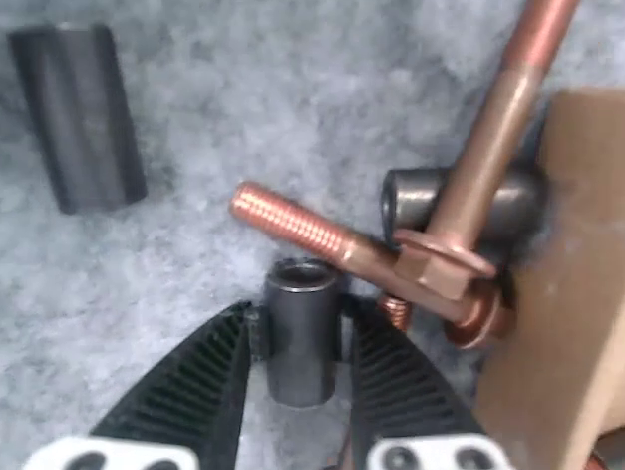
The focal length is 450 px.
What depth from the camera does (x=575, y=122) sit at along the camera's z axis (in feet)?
0.376

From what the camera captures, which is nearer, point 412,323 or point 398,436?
point 398,436

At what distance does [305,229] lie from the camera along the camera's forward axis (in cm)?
12.4

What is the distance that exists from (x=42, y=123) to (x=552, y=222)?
0.126m

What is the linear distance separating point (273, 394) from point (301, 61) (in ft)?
0.297

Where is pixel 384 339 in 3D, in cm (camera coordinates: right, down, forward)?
(1.7, 2.5, 10.8)

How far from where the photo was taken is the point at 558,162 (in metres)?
0.120

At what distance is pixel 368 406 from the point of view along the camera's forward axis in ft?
0.284

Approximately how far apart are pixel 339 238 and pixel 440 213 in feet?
0.092

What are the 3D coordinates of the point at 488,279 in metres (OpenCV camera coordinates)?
(0.051, 0.013, 0.132)

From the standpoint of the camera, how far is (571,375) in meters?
0.106

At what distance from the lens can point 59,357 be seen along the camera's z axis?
0.135 m

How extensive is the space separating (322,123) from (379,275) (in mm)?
46

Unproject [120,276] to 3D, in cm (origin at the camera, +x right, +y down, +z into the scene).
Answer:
(-5.5, 1.2, 12.9)

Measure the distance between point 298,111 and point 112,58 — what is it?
1.85 inches

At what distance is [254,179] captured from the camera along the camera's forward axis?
126 millimetres

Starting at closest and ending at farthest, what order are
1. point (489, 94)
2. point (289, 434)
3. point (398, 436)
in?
point (398, 436)
point (489, 94)
point (289, 434)

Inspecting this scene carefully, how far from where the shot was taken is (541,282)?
12.2cm

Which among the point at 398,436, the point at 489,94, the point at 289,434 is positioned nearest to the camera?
the point at 398,436

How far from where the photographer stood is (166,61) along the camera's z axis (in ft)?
0.365

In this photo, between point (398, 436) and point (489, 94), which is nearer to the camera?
point (398, 436)

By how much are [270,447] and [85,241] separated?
93 millimetres

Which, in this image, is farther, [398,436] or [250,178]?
[250,178]
